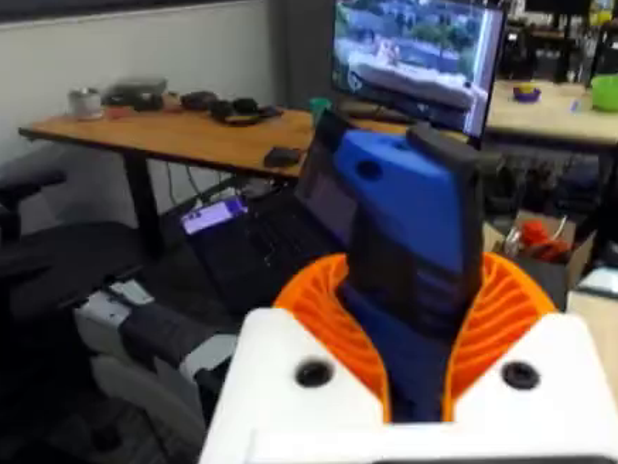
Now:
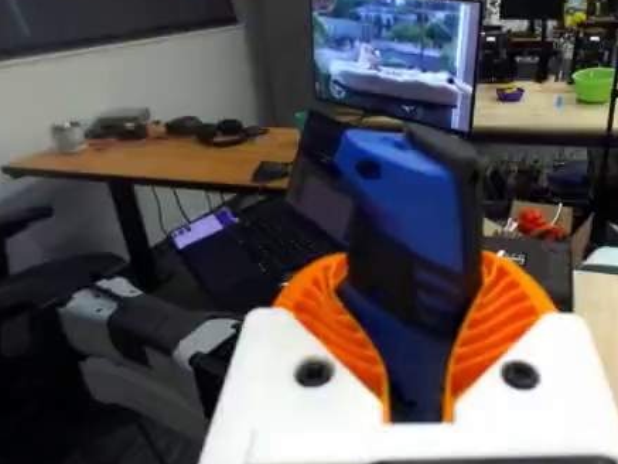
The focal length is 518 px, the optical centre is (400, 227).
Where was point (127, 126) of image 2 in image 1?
[144, 96]
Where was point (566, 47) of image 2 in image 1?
[589, 44]
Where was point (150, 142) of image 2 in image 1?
[166, 114]
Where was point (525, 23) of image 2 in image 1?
[550, 17]
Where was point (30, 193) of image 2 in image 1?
[45, 155]
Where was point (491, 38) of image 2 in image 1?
[512, 36]
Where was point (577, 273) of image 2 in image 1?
[572, 295]
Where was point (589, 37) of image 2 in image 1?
[611, 42]
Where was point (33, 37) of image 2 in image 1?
[56, 0]
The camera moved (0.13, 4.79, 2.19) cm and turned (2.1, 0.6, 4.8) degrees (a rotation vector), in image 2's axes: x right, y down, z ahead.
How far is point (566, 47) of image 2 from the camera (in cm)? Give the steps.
Match in image 1: (589, 44)
Lens distortion: small
With the camera's turn undone = (589, 44) rotated by (-2.1, -0.6, -4.8) degrees = (566, 51)
Disparity in y = 51 - 47 = 4 px, too small to triangulate
Depth ≈ 501.3 cm
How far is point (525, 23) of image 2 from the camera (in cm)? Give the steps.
Match in image 1: (550, 17)
Lens distortion: small
With the camera's turn undone = (550, 17) rotated by (-2.1, -0.6, -4.8) degrees = (525, 28)
Disparity in y = 28 - 23 = 5 px, too small to triangulate
Depth ≈ 516.9 cm
